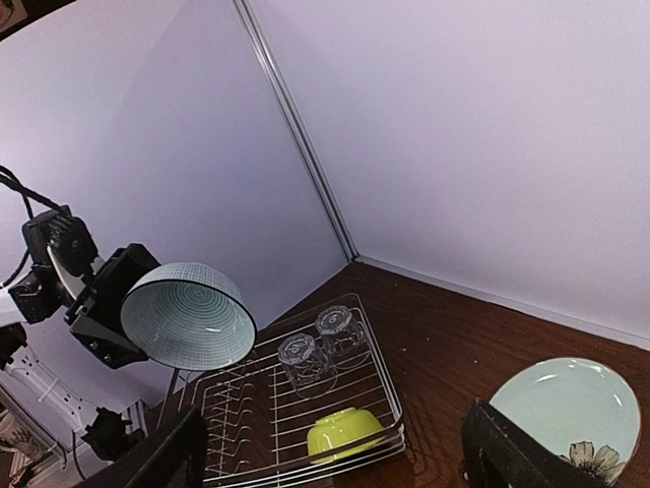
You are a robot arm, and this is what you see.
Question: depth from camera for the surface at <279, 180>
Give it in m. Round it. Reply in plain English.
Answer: From where the picture was taken, the surface at <279, 180> is about 0.88m away.

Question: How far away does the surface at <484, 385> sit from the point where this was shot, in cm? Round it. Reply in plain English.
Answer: In camera coordinates, the surface at <484, 385> has a depth of 46cm.

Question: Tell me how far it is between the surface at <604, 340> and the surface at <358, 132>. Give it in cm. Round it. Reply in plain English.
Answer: Going straight from the surface at <604, 340> to the surface at <358, 132> covers 63cm.

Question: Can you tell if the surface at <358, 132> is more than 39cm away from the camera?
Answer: yes

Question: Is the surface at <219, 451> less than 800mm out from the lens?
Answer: yes

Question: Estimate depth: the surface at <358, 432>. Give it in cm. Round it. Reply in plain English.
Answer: Measured from the camera, the surface at <358, 432> is 38cm away.

